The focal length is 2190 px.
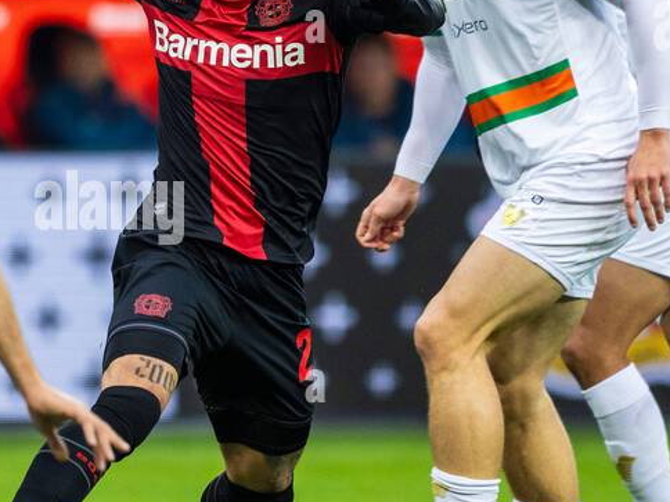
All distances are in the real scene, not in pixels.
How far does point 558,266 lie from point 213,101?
1.12m

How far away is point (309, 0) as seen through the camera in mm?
6153

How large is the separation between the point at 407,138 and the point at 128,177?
579cm

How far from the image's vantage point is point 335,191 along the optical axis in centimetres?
1285

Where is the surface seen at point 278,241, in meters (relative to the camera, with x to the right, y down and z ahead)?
(-0.16, -0.03, 6.23)

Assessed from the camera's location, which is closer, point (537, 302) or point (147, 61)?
point (537, 302)

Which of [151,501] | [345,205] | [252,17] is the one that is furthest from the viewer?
[345,205]

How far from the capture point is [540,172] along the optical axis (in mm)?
6513

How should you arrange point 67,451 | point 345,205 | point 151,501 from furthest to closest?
point 345,205, point 151,501, point 67,451

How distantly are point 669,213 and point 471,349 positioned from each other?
4.44 ft

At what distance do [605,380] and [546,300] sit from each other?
1018 millimetres

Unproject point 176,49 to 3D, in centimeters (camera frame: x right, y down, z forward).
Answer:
(-46, -59, 632)

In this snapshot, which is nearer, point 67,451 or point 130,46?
point 67,451

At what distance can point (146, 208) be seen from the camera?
6268 millimetres

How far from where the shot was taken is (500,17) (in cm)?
650

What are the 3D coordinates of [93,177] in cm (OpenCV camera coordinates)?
(-140, -43, 1263)

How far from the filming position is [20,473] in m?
11.2

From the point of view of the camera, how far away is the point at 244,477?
20.2 feet

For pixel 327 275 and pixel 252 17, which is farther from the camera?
pixel 327 275

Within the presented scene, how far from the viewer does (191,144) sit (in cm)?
627

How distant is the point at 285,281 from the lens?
244 inches

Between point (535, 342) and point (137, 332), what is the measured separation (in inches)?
56.1

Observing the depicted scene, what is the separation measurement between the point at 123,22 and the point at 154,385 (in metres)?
9.61
